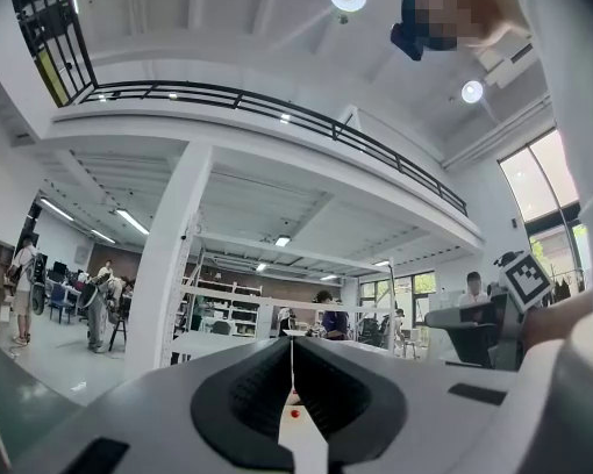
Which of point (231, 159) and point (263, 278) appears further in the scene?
point (263, 278)

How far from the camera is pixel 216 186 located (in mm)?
2354

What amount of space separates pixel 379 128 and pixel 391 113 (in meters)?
0.431

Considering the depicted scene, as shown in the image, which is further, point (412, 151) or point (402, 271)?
point (402, 271)

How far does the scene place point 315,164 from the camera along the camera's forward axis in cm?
170.1

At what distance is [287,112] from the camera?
2.193 meters

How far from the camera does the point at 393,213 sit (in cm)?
215.3

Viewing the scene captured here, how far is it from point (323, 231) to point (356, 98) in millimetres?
2912

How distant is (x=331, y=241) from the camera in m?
3.935

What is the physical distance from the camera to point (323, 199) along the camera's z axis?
2426 millimetres

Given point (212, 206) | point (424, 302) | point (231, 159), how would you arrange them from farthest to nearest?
point (424, 302)
point (212, 206)
point (231, 159)

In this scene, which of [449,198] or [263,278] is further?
[263,278]

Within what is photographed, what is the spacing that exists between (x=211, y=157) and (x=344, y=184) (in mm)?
1329

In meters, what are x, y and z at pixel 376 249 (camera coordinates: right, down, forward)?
(1.902, 0.270, 3.989)

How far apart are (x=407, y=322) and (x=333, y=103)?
20.095ft

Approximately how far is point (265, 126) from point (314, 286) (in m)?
5.614

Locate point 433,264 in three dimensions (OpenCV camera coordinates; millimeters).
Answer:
(3831, 690, 4183)

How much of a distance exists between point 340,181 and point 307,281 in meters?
4.815

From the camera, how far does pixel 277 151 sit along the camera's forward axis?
62.85 inches

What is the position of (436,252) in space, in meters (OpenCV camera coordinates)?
(3.834, 0.354, 4.082)

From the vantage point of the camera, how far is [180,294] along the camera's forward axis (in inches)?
41.52

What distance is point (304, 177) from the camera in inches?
68.37

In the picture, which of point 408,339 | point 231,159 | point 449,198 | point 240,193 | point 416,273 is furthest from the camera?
point 416,273
